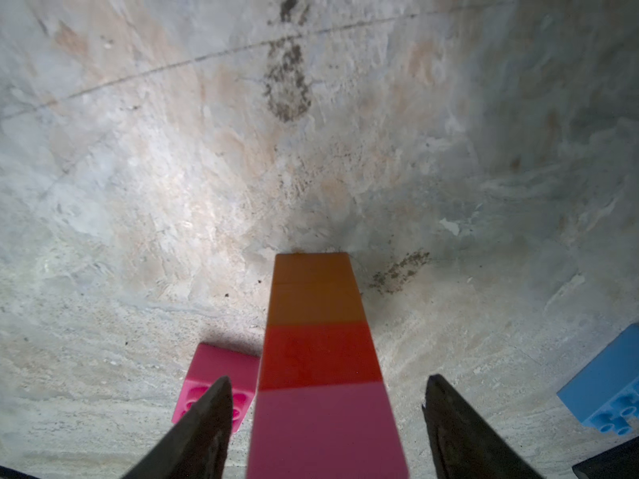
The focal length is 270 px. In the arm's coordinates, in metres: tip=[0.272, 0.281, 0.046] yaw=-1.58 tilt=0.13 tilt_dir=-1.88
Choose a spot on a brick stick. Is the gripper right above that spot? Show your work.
Brick stick: at (316, 311)
Going straight down, the gripper lands at: (316, 306)
Error right in the picture ≈ -0.002 m
Error up in the picture ≈ 0.027 m
Picture right, in the arm's axes = (cos(yaw), sin(yaw)) = (cos(-1.58), sin(-1.58)) = (-0.009, -1.000)
Picture up, in the arm's axes = (-sin(yaw), cos(yaw)) = (1.000, -0.009)
Move = error right · picture right + error up · picture up = -0.002 · (-0.009, -1.000) + 0.027 · (1.000, -0.009) = (0.027, 0.002) m
Target = tip + move = (0.272, 0.281) + (0.027, 0.002) = (0.299, 0.283) m
Length of the move = √(0.027² + 0.002²) = 0.027 m
Lined up (within 0.02 m)? 0.027 ≥ 0.02, so no
